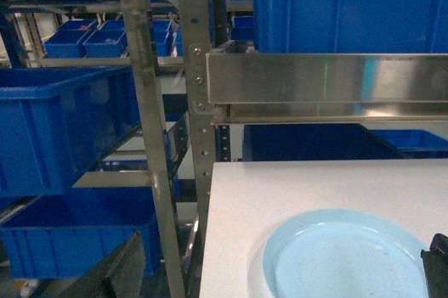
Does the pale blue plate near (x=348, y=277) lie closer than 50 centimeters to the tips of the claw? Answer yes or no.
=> Yes.
